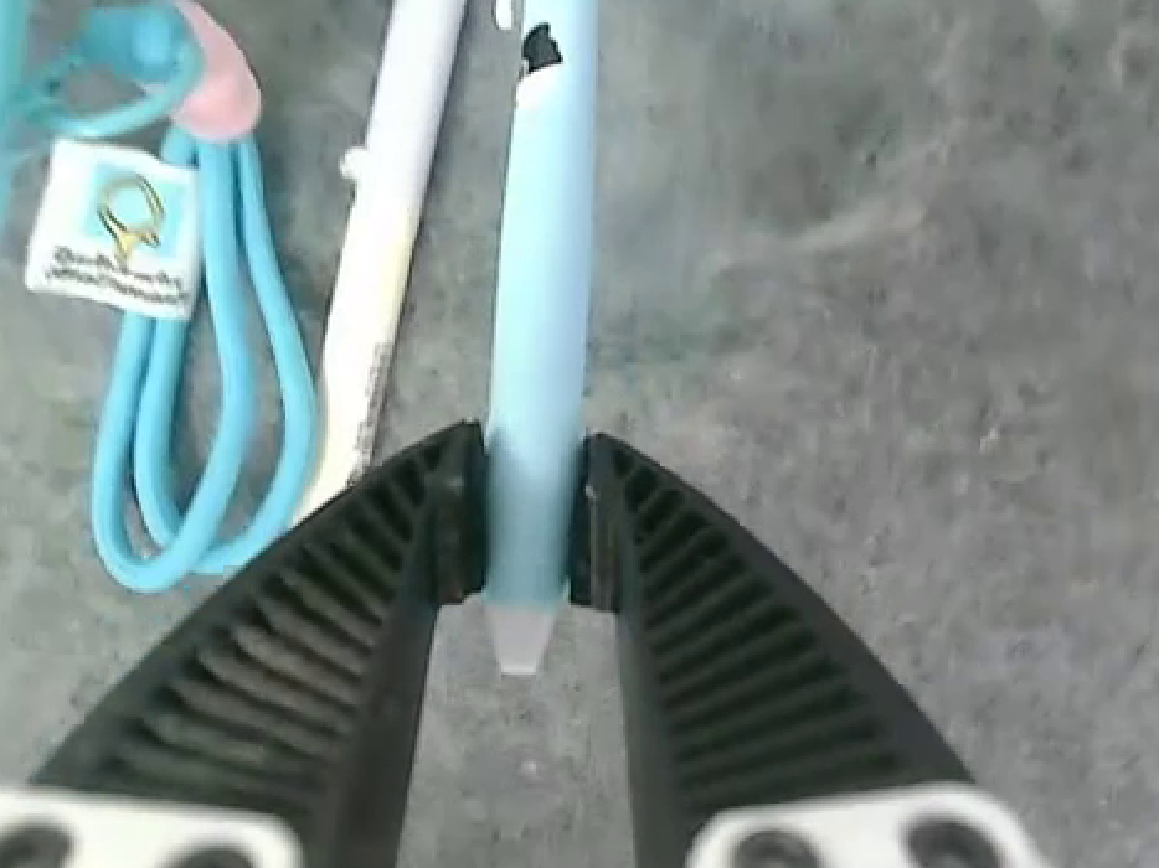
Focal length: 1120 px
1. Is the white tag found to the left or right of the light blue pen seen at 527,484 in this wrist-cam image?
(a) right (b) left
b
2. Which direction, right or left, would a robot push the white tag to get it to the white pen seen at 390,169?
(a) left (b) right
b
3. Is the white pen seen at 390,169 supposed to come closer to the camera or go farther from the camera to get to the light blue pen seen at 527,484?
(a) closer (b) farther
a
